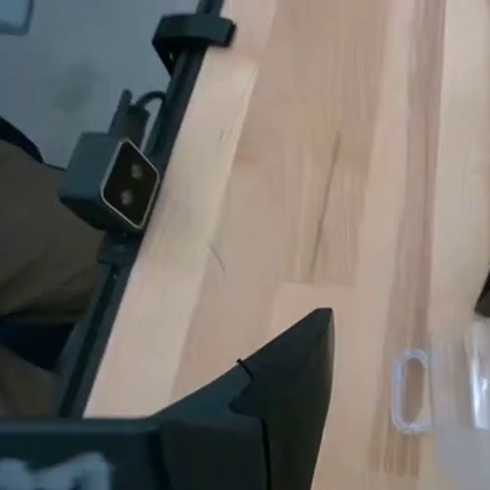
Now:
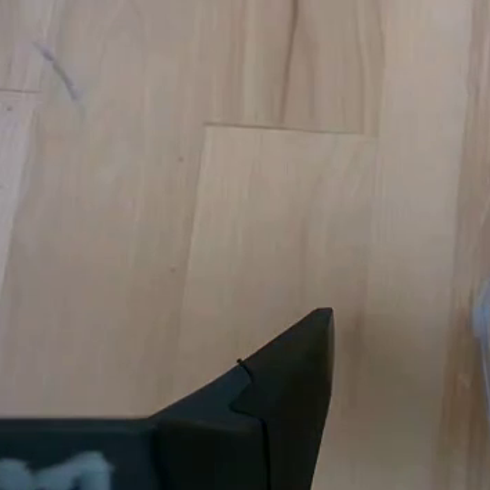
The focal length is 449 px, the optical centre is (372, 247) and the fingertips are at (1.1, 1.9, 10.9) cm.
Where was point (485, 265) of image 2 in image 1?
[398, 349]
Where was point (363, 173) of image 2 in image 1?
[345, 304]
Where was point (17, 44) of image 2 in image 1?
[199, 243]
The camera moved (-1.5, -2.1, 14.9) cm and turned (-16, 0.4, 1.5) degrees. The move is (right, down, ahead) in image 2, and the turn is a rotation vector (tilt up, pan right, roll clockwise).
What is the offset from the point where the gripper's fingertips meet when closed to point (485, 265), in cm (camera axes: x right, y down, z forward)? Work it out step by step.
Same point in image 1: (398, 349)
Lens distortion: small
With the camera's turn undone = (398, 349) rotated by (16, -0.4, -1.5) degrees = (395, 221)
Shift in x = 395 - 485 = -90 px
Pixels from centre = 395 - 372 = 23 px
Depth = (focal length · move right - pixels from centre · move ahead) / shift = (449 · (-1.5) - 23 · 14.9) / (-90) = (-673.5 - 342.7) / (-90) = -1016.2 / (-90) = 11.3 cm
Right of the camera = (x - centre x) · depth / focal length = (485 - 372) · 11.3 / 449 = 2.8 cm
Down from the camera = (y - centre y) · depth / focal length = (265 - 247) · 11.3 / 449 = 0.5 cm
Offset = (right, down, depth) - fingertips = (2.8, 0.5, 11.3) - (1.1, 1.9, 10.9) = (1.7, -1.4, 0.4) cm
Between the fingers? maybe
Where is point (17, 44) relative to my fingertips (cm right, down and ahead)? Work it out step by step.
Same point in image 1: (199, 243)
Lens distortion: small
With the camera's turn undone = (199, 243) rotated by (16, -0.4, -1.5) degrees = (186, 119)
Shift in x = 186 - 17 = 169 px
Pixels from centre = 186 - 372 = -186 px
Depth = (focal length · move right - pixels from centre · move ahead) / shift = (449 · (-1.5) - (-186) · 14.9) / 169 = (-673.5 - (-2771.4)) / 169 = 2097.9 / 169 = 12.4 cm
Right of the camera = (x - centre x) · depth / focal length = (17 - 372) · 12.4 / 449 = -9.8 cm
Down from the camera = (y - centre y) · depth / focal length = (44 - 247) · 12.4 / 449 = -5.6 cm
Offset = (right, down, depth) - fingertips = (-9.8, -5.6, 12.4) - (1.1, 1.9, 10.9) = (-10.9, -7.5, 1.5) cm
Between the fingers? no
